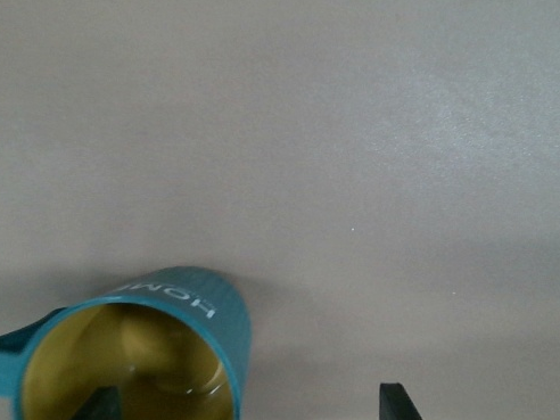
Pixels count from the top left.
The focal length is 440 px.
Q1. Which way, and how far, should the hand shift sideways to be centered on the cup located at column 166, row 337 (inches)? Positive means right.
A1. -1.9

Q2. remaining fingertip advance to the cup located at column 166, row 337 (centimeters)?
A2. 6.6

